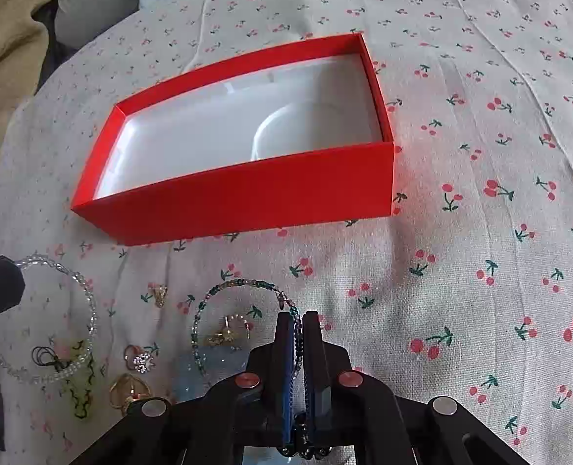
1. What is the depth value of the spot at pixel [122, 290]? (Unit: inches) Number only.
7
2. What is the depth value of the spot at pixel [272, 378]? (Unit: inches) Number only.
3
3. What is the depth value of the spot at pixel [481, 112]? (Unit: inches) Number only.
6
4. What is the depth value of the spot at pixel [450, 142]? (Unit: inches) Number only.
6
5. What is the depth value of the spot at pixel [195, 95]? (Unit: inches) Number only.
7
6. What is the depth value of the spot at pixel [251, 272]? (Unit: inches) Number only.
6
